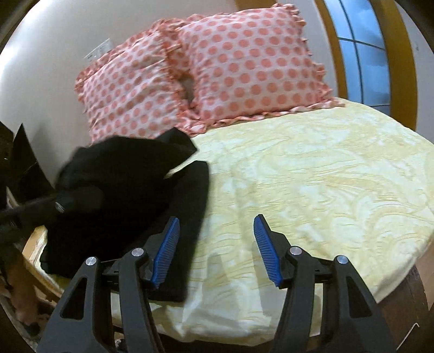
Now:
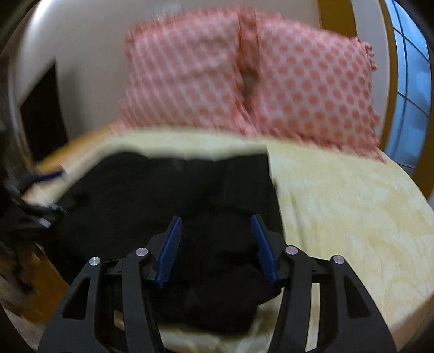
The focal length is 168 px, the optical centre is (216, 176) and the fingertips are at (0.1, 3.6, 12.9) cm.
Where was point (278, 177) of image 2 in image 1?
[220, 160]
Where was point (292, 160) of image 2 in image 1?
[235, 139]
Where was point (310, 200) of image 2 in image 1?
[253, 167]
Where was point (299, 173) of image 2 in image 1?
[242, 148]
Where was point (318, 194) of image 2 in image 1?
[262, 159]
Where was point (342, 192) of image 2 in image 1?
[289, 147]
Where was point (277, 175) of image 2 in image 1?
[219, 159]
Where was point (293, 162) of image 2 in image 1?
[236, 141]
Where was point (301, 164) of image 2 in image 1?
[244, 139]
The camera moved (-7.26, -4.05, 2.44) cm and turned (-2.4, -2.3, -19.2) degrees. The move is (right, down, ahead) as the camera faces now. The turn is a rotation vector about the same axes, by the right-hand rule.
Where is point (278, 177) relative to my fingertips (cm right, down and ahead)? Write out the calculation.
In image 1: (220, 160)
Lens distortion: too large to triangulate
Depth: about 26.9 cm
Right of the camera: about 10.5 cm
Down from the camera: about 0.1 cm
Offset = (right, down, depth) - fingertips = (10.5, 0.1, 26.9) - (0.1, 3.6, 12.9) = (10.4, -3.5, 14.0) cm
Between the fingers? no
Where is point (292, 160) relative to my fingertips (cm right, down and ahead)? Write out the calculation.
In image 1: (235, 139)
Lens distortion: too large to triangulate
Depth: about 31.6 cm
Right of the camera: about 15.4 cm
Down from the camera: about -3.2 cm
Offset = (right, down, depth) - fingertips = (15.4, -3.2, 31.6) - (0.1, 3.6, 12.9) = (15.3, -6.8, 18.7) cm
Between the fingers? no
